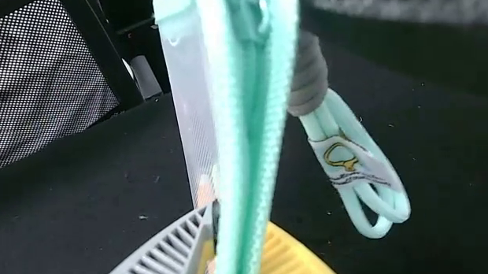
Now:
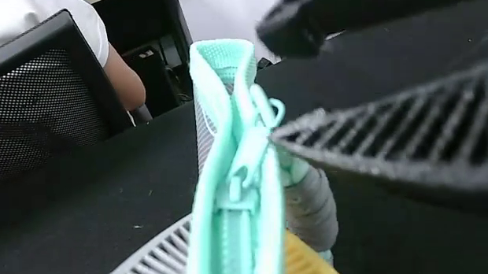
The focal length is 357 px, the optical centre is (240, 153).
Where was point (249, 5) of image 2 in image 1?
out of view
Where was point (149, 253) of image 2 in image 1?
on the gripper
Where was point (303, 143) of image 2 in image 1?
moved
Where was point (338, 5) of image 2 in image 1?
moved
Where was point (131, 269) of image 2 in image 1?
on the gripper
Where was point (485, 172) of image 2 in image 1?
on the gripper
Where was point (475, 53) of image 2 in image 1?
out of view
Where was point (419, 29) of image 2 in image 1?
out of view
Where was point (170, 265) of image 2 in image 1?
on the gripper
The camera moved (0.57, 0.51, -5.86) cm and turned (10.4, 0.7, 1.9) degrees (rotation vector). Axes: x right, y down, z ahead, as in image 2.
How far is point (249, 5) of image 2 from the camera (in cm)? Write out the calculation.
Same point in image 1: out of view, so can't triangulate
Estimated depth ≈ 161.3 cm
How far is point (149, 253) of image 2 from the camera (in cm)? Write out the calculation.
Same point in image 1: it moves with the camera, so can't triangulate
Estimated depth ≈ 9.5 cm
